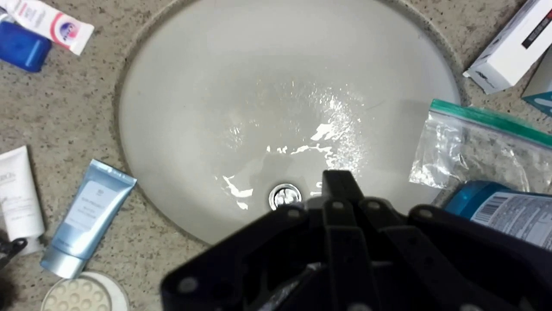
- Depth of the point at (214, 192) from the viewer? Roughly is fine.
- 0.37 m, roughly.
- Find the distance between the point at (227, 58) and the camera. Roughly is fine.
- It's 0.37 m away.
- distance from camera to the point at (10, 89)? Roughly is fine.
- It's 0.35 m away.
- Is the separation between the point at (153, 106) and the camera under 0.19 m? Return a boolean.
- False
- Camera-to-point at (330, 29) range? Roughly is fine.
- Depth: 0.38 m.
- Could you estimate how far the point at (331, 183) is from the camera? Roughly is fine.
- 0.15 m or so.
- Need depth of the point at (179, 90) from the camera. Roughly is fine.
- Depth: 0.37 m.
